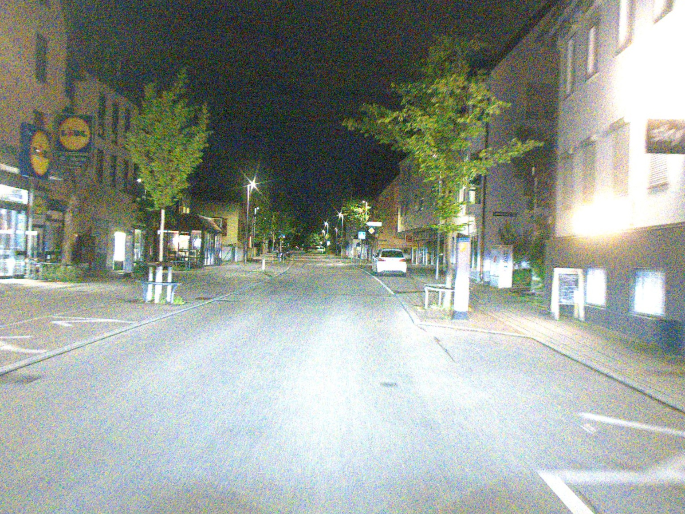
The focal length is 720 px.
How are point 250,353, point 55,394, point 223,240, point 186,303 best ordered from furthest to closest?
point 223,240, point 186,303, point 250,353, point 55,394

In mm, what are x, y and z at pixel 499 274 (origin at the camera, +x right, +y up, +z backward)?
(6288, -675, -28633)

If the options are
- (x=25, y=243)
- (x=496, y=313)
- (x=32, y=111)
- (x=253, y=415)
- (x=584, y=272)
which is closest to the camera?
(x=253, y=415)

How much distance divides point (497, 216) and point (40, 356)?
941 inches

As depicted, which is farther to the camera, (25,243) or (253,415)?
(25,243)

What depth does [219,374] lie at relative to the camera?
9025 millimetres

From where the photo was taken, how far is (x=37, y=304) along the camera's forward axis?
1664 cm

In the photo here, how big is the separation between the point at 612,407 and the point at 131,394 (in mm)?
5069

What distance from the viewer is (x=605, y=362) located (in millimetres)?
10104

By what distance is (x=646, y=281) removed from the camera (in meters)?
13.2

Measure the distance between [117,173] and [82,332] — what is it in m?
27.7

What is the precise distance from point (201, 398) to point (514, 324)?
9.17 m

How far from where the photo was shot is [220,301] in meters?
21.3

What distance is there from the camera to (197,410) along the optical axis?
23.0ft

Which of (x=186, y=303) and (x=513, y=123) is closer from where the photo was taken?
(x=186, y=303)

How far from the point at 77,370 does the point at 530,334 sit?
321 inches

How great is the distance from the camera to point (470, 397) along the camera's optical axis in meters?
7.74

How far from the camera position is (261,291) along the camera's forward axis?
86.1ft

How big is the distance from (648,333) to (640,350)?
1683 mm

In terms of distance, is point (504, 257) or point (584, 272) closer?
point (584, 272)

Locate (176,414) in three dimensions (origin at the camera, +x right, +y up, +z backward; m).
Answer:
(-1.59, -1.44, -6.92)

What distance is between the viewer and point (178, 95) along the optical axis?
1928 cm

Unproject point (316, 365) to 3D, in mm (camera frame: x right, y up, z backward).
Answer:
(-348, -1418, -9854)
